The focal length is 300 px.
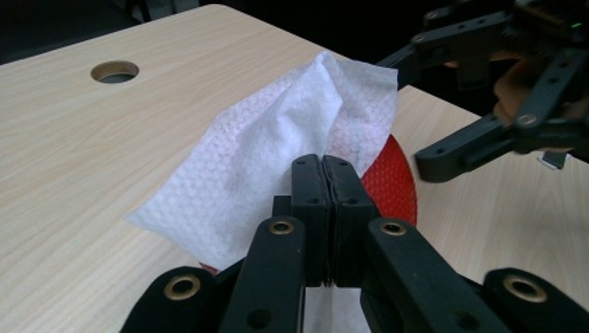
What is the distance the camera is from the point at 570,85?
0.132 meters

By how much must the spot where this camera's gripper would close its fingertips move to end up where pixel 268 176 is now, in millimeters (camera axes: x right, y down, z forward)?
(-20, -4, 4)

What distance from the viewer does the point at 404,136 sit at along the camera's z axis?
0.335m

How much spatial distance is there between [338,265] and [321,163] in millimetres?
39

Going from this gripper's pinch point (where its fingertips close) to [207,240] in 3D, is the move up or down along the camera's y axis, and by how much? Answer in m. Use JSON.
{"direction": "down", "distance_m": 0.027}

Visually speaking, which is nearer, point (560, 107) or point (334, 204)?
point (334, 204)

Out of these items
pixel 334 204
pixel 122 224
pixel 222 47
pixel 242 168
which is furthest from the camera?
pixel 222 47

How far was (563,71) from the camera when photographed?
0.135m

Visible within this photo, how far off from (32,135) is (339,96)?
289mm

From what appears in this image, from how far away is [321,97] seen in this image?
116 mm

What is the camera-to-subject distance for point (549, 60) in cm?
15.2

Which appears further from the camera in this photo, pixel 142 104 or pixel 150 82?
pixel 150 82

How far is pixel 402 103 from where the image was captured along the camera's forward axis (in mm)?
381

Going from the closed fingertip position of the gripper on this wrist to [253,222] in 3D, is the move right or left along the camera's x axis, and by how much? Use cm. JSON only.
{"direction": "left", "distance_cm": 2.7}

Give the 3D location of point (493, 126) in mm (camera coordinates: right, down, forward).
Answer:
(89, -18, 133)

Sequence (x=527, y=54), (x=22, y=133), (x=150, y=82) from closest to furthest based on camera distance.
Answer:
1. (x=527, y=54)
2. (x=22, y=133)
3. (x=150, y=82)

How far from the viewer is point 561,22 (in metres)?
0.146

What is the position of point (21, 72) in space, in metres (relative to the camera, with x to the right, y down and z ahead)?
(-0.291, -0.100, 0.319)

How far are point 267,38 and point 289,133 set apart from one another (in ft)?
1.269

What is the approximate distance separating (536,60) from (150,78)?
35.1cm

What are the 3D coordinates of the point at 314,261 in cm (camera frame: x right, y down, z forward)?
(0.5, 2.5, 7.9)

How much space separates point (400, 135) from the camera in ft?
1.100

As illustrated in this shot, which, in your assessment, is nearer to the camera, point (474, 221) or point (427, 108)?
point (474, 221)

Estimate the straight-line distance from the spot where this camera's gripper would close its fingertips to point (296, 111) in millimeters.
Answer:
30

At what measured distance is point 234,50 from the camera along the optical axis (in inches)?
16.30

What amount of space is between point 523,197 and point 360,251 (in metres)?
0.299

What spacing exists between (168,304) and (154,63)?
37.8 cm
